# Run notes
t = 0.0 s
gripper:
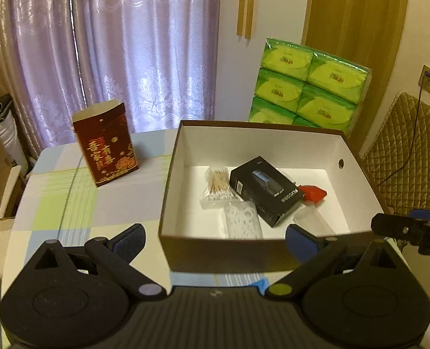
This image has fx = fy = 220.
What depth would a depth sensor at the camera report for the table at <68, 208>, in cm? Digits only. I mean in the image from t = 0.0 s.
38.4
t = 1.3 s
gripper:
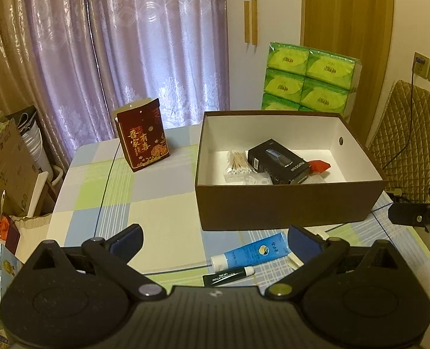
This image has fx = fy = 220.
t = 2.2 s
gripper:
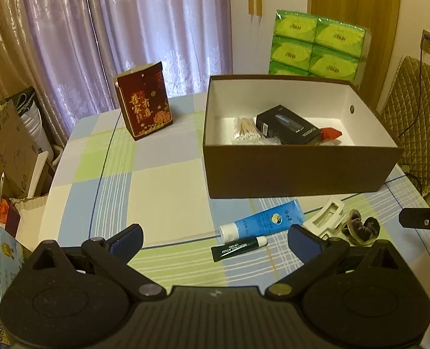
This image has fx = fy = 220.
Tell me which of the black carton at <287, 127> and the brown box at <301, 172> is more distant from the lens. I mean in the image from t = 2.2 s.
black carton
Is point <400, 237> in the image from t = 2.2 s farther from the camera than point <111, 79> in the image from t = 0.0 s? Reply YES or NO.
NO
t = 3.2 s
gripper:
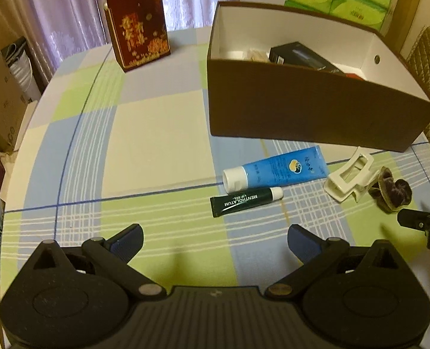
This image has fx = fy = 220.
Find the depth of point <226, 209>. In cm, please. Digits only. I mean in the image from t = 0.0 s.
37.7
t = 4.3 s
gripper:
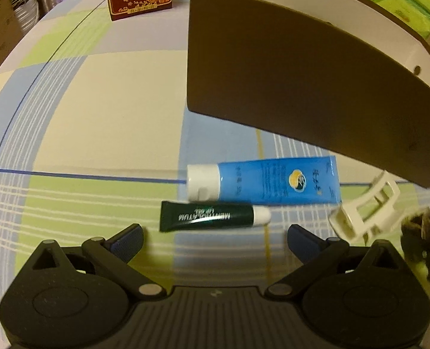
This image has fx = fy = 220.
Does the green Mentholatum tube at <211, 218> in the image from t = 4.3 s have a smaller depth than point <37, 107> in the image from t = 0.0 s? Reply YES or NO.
YES
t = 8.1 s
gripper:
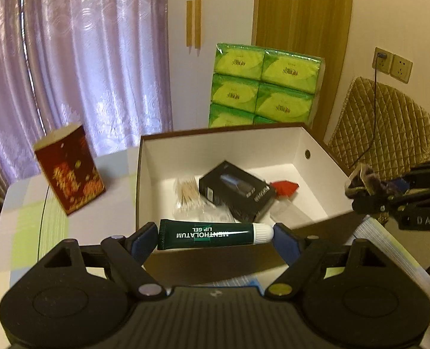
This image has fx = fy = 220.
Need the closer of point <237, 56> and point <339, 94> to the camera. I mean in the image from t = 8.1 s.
point <237, 56>
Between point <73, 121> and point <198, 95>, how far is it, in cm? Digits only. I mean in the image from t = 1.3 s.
91.6
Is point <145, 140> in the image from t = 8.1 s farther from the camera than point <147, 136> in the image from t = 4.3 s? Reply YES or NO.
YES
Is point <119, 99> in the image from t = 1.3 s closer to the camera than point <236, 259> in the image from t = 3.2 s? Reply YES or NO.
NO
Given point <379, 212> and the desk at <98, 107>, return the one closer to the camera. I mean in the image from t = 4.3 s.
point <379, 212>
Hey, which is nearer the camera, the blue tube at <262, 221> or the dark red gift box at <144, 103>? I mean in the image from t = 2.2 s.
blue tube
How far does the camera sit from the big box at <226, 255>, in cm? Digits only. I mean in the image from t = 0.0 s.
26.6
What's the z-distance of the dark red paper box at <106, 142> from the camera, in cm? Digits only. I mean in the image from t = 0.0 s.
36.8
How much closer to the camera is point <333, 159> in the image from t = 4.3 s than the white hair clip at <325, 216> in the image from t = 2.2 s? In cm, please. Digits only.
12.5
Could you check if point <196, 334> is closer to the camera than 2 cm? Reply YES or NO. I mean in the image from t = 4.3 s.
NO
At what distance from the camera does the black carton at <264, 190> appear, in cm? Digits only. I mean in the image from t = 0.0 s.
38.9
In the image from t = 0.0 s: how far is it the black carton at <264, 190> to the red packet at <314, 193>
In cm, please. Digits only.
10.3
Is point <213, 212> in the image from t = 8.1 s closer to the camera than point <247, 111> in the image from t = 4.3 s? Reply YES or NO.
NO
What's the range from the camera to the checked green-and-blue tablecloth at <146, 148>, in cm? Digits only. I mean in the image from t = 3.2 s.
29.0
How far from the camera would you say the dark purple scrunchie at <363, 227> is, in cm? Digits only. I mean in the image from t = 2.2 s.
27.8
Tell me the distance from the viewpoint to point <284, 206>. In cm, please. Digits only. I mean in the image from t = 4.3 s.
17.8
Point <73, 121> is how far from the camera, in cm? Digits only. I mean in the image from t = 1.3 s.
131.5
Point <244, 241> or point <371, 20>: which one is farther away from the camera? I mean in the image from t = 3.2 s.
point <371, 20>
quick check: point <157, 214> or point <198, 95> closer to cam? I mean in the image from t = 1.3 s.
point <157, 214>
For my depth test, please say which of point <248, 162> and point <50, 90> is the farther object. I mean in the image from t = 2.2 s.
point <50, 90>
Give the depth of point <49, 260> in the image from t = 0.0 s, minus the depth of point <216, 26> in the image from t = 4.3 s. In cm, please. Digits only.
-4.8
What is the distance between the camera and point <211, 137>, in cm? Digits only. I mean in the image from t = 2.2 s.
40.5
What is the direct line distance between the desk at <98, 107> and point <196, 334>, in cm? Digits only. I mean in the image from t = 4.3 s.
21.9
